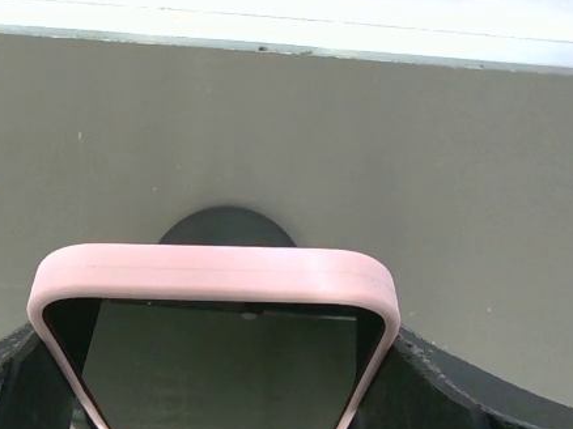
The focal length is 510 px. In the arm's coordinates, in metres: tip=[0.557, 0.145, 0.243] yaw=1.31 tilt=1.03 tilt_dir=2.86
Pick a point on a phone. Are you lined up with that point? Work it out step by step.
Phone: at (215, 362)
Spot straight below the gripper: (221, 310)
Error right in the picture: about -0.002 m
Error up in the picture: about -0.013 m
Picture right, in the arm's axes = (cos(yaw), sin(yaw)) = (cos(1.31), sin(1.31)) = (0.258, 0.966)
Picture up, in the arm's axes = (-sin(yaw), cos(yaw)) = (-0.966, 0.258)
Move = error right * picture right + error up * picture up = -0.002 * (0.258, 0.966) + (-0.013) * (-0.966, 0.258) = (0.012, -0.005) m
Target = tip + move = (0.557, 0.145) + (0.012, -0.005) = (0.569, 0.140) m
Distance to move = sqrt(0.012^2 + (-0.005)^2) = 0.013 m
Lined up (within 0.02 m)? 0.013 < 0.02, so yes
